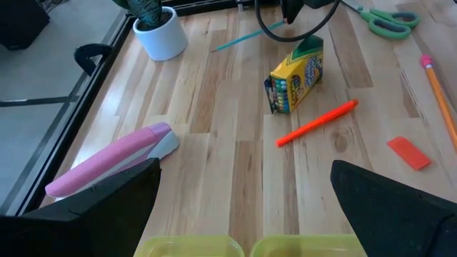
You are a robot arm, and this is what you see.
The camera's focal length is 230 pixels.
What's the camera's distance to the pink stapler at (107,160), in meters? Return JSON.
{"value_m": 0.315}
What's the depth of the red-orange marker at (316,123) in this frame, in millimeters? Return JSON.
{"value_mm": 353}
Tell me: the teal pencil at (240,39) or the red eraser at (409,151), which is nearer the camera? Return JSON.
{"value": "red eraser"}
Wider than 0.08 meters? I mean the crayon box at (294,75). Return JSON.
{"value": true}
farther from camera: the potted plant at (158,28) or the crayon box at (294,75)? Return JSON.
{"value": "potted plant"}
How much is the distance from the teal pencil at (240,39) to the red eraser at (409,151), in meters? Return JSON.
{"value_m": 0.382}
